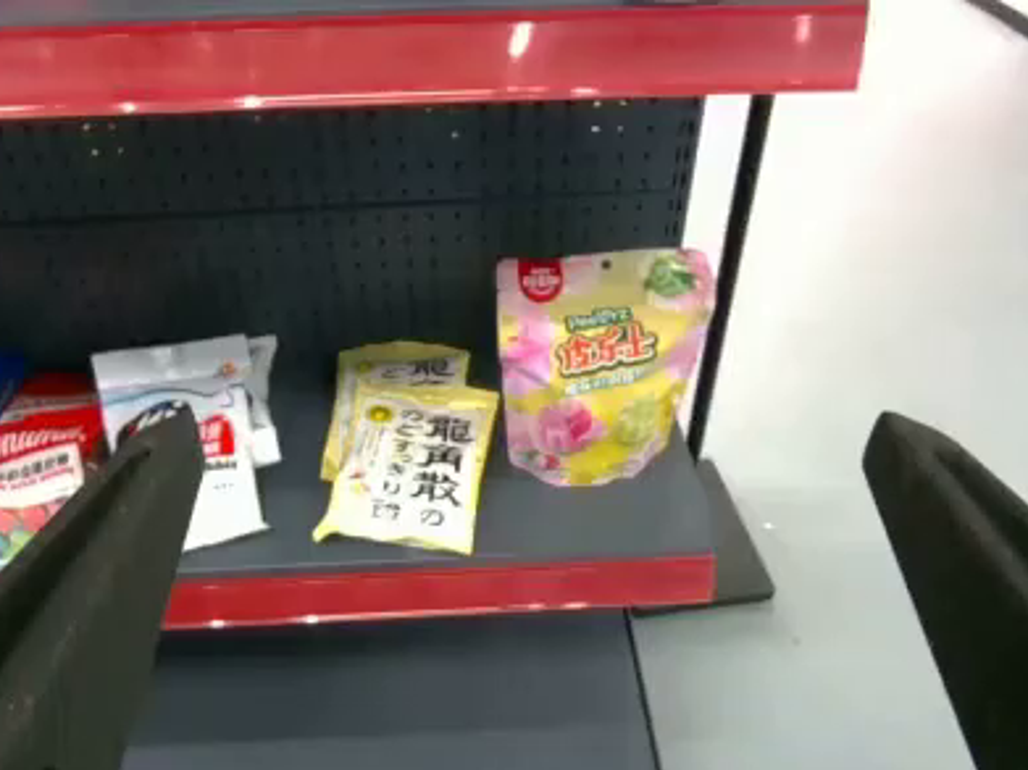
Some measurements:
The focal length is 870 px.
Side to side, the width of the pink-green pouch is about 166mm.
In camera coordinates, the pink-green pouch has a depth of 706mm.
